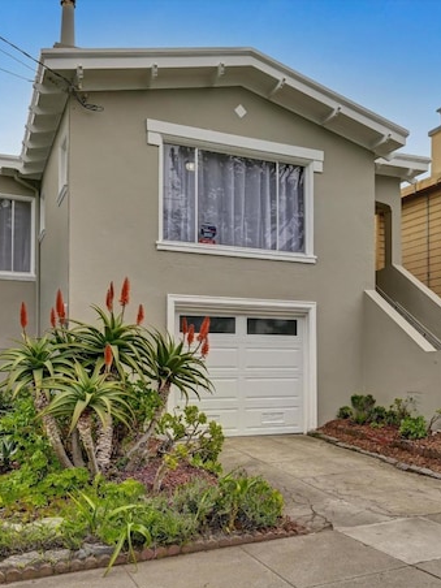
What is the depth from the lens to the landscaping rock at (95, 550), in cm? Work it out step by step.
Edge pixels: (77, 552), (112, 550)
Actual span across the line of sight ≈ 26.4 cm
Span in pixels = √((112 - 77)² + (552 - 550)²) = 35 px
Focal length ≈ 570 px
Distance from the camera = focal length · actual span / span in pixels = 570 · 26.4 / 35 = 429.9 cm
